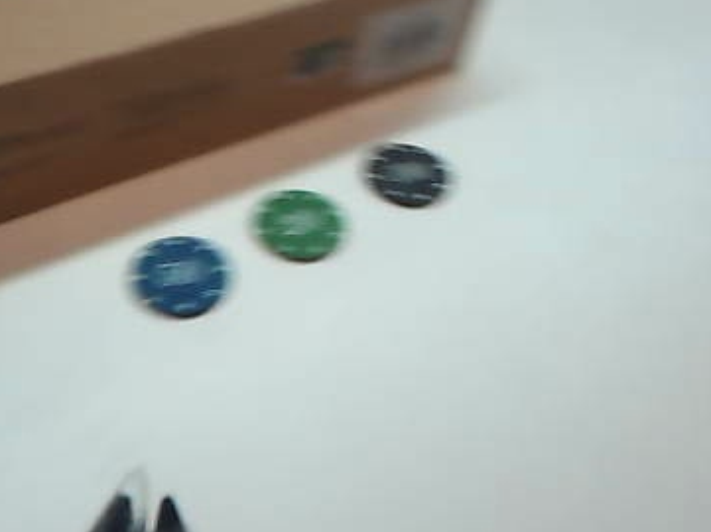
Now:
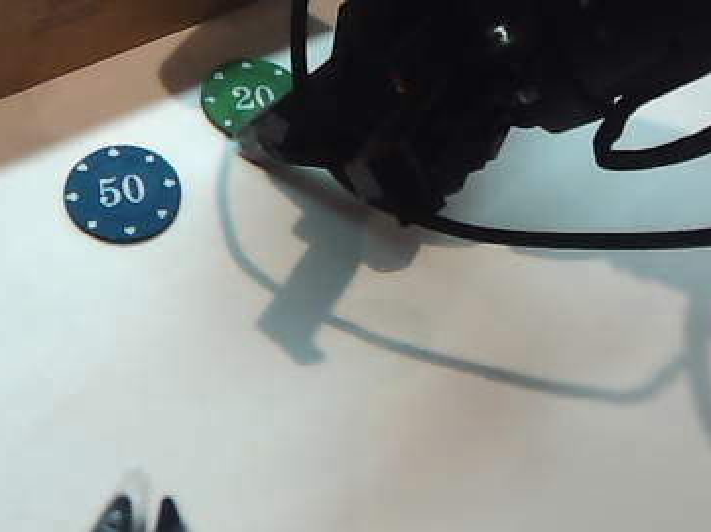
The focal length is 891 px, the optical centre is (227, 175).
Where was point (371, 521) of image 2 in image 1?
out of view
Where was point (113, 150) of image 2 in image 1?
[171, 240]
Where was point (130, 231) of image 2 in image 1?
[182, 307]
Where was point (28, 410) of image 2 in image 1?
[100, 447]
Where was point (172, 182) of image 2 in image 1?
[220, 267]
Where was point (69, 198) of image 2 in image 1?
[133, 278]
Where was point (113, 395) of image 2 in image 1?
[171, 438]
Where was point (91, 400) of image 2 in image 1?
[153, 442]
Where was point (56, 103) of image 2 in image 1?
[129, 199]
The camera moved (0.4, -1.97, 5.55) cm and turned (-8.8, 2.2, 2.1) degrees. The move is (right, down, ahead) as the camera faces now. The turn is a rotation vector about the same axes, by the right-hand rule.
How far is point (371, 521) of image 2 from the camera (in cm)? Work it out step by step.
Same point in image 1: out of view, so can't triangulate
Depth by eye ≈ 23.8 cm
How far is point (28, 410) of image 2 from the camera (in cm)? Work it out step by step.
Same point in image 1: (100, 447)
Lens distortion: small
With the camera's turn undone = (100, 447) rotated by (8.8, -2.2, -2.1) degrees = (77, 309)
Disparity in y = 309 − 410 = -101 px
Pixels from centre = 309 − 175 = 134 px
Depth = (focal length × move down − pixels from centre × move ahead) ÷ disparity = (891 × (-1.97) − 134 × 5.55) ÷ (-101) = (-1755.27 − 743.7) ÷ (-101) = -2498.97 ÷ (-101) = 24.7 cm
